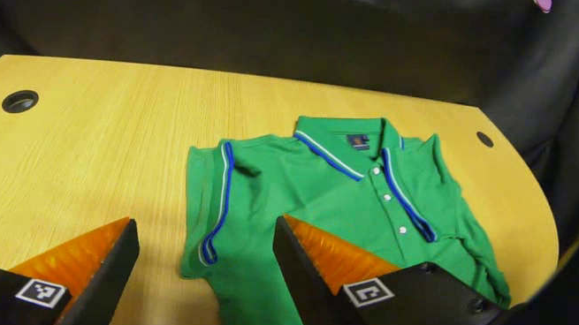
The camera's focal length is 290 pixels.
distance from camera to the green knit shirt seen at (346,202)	0.294 meters
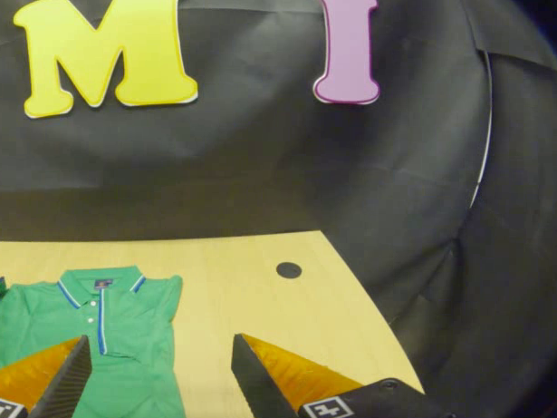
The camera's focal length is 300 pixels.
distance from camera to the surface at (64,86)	0.375 meters
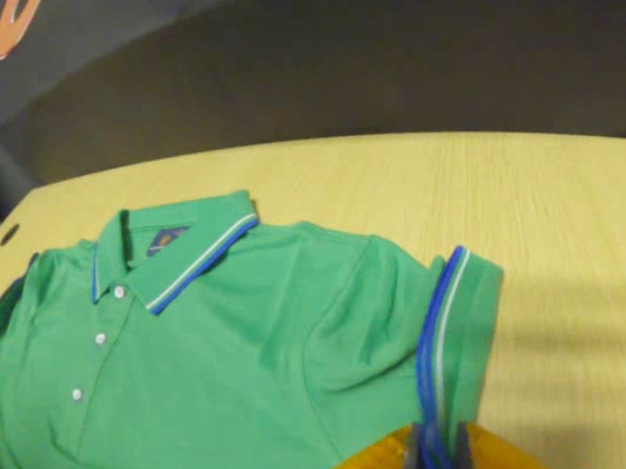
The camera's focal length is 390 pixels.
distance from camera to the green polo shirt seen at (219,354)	0.193 meters
